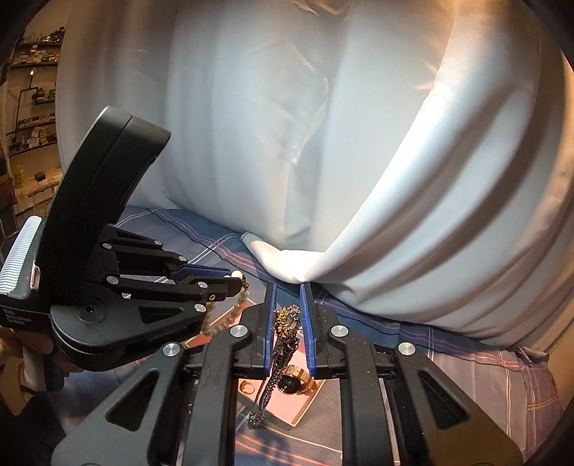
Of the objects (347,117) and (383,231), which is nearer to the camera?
(383,231)

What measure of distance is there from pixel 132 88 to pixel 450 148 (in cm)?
67.2

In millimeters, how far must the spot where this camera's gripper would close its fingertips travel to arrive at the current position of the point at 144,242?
116

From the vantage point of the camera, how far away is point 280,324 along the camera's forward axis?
0.358ft

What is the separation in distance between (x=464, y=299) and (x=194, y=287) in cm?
44.5

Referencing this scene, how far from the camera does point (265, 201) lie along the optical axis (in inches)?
19.26

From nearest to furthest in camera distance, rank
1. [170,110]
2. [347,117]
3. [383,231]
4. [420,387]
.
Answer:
1. [420,387]
2. [383,231]
3. [347,117]
4. [170,110]

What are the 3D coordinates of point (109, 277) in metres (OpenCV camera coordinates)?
(-0.092, 0.024, 0.086)

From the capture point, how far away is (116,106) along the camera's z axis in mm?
388

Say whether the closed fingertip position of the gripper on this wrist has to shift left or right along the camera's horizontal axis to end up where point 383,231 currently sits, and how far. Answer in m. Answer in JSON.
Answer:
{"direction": "right", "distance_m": 0.119}

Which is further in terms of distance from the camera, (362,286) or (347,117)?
(362,286)

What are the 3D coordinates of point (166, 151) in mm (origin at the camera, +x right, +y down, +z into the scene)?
(-318, -214, 499)

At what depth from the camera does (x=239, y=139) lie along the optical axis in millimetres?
397

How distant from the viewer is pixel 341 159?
0.315m

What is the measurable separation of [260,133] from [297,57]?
0.163 meters

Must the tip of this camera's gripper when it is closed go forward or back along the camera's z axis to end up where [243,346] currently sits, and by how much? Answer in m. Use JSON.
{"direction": "back", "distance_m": 0.059}

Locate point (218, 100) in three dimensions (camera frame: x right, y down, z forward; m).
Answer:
(-0.128, -0.249, 0.350)

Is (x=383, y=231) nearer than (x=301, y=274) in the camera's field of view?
Yes

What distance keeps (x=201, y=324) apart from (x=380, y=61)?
0.349 m

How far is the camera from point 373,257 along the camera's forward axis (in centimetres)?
32.4

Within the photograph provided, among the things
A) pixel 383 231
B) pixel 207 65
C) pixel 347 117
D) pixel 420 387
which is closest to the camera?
pixel 420 387

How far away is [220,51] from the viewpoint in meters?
0.282

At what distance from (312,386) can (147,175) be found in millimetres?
713

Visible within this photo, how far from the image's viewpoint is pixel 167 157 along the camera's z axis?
0.513m

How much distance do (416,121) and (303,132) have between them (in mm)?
236

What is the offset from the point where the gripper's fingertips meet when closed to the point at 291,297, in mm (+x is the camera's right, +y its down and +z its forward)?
(11, 107, 344)

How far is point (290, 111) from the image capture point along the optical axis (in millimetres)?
363
